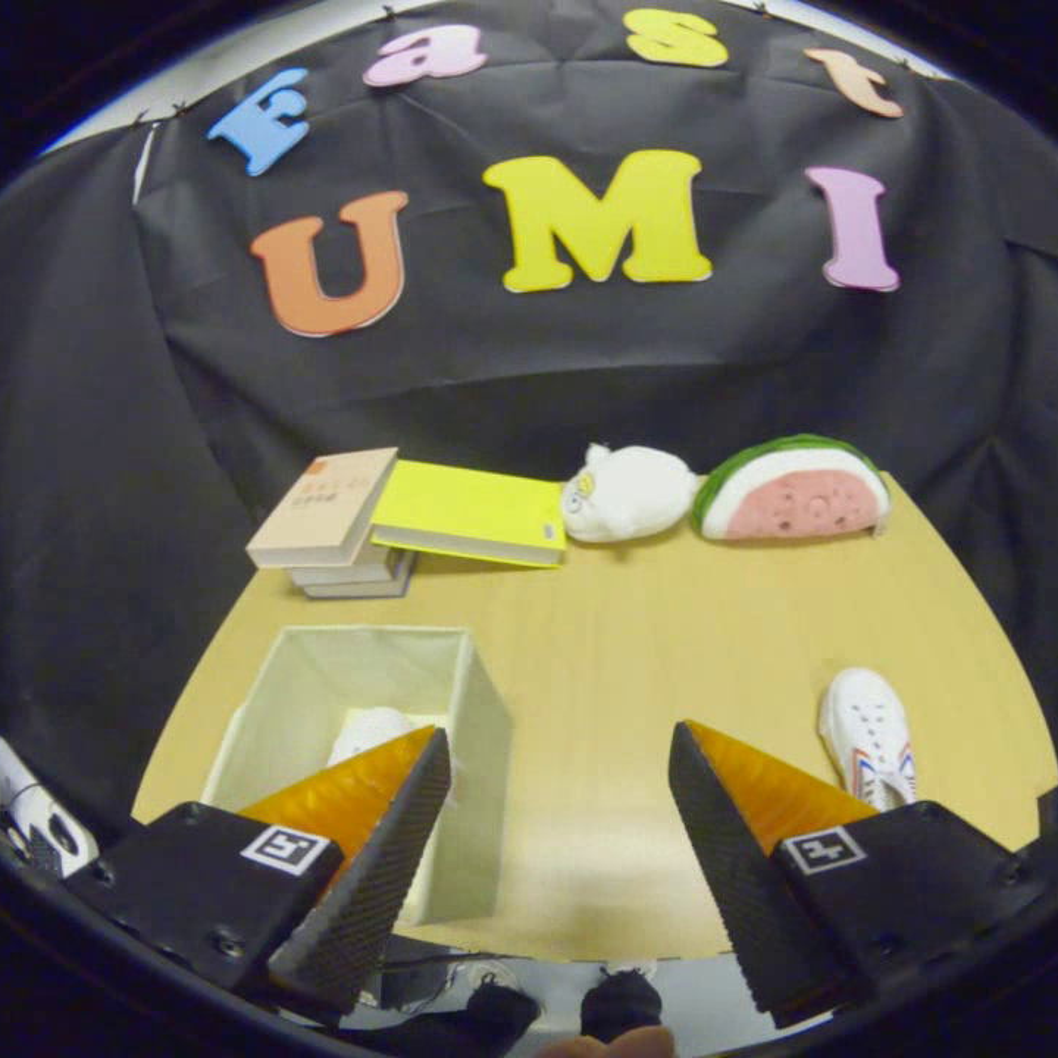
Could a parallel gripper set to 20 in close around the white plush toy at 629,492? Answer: yep
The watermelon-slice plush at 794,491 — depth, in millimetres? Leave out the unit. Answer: 579
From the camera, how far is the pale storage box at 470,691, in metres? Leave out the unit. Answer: 0.330
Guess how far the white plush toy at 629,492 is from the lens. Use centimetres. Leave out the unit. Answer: 60.7
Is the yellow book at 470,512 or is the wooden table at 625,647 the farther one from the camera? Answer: yellow book
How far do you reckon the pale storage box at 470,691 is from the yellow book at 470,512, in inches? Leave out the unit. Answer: 13.2
